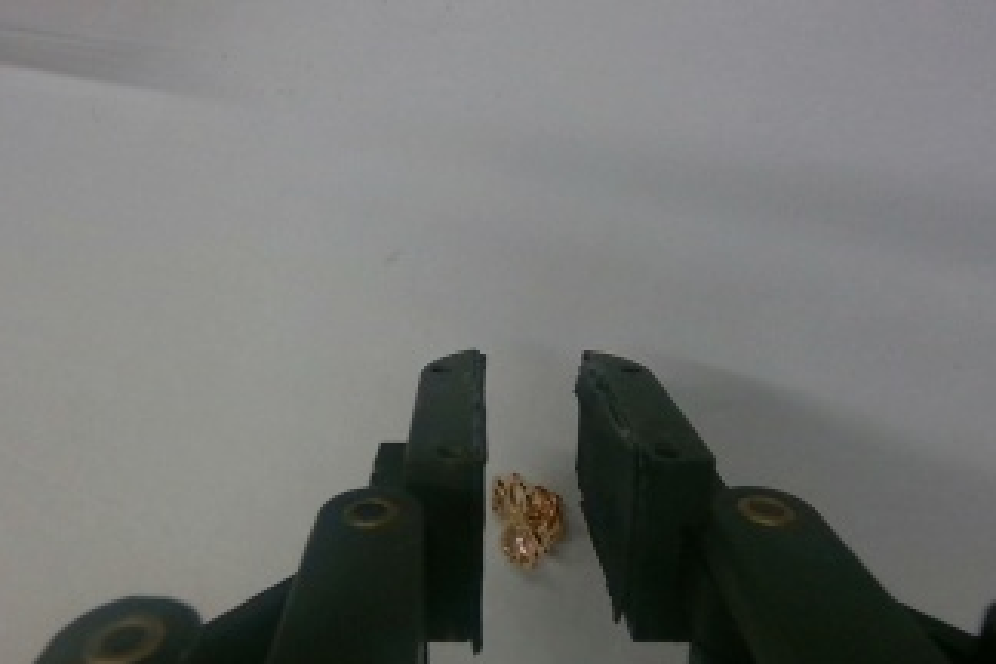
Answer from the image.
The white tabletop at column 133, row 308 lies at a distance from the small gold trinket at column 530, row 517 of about 12.4 cm.
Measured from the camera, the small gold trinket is 12.6 cm away.
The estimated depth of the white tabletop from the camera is 18.0 cm.
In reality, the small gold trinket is 1.2 cm wide.
